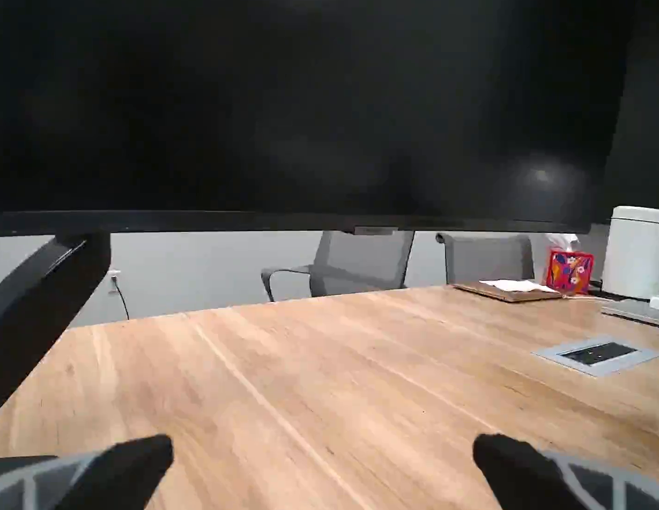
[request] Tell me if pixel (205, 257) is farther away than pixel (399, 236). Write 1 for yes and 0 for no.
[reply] 1
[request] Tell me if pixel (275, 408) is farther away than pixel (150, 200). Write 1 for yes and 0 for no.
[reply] 1
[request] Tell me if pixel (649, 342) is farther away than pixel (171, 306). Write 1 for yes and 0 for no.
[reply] 0
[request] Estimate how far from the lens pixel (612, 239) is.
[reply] 1.23 m
